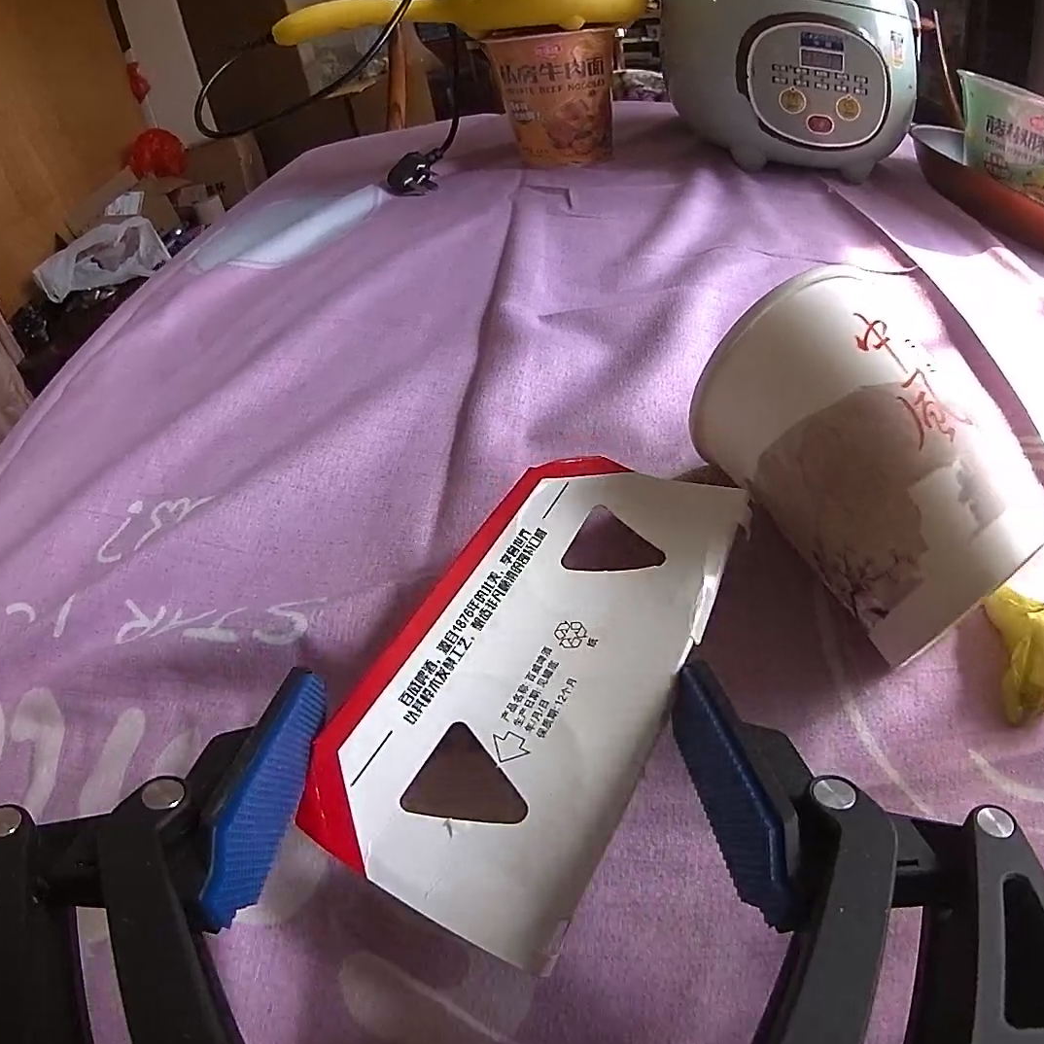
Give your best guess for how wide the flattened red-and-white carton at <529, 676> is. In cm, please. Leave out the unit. 5.6
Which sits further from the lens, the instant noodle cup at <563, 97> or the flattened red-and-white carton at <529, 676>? instant noodle cup
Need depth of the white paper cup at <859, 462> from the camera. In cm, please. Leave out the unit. 10.8
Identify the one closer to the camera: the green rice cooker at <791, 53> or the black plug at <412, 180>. green rice cooker
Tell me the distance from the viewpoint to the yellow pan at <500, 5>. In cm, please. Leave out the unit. 30.4
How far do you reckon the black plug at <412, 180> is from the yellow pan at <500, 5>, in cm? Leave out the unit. 15.8
